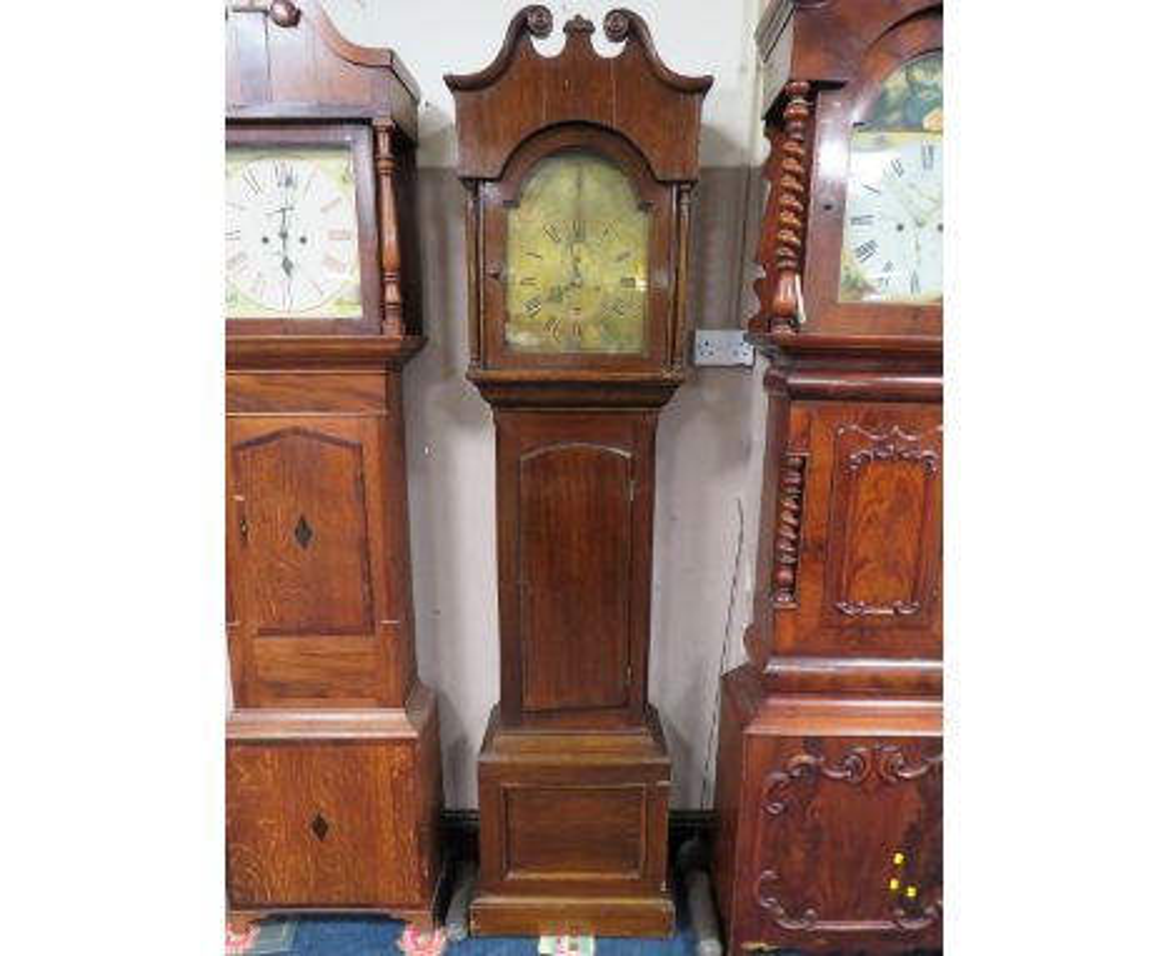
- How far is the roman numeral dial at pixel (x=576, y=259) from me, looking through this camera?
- Approx. 1.83 m
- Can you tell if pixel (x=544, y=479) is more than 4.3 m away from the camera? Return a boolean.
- False
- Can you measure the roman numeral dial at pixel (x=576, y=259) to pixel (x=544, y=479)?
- Approx. 0.50 m
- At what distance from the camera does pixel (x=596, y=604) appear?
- Approx. 1.99 m
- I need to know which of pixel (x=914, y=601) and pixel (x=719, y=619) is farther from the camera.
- Pixel (x=719, y=619)
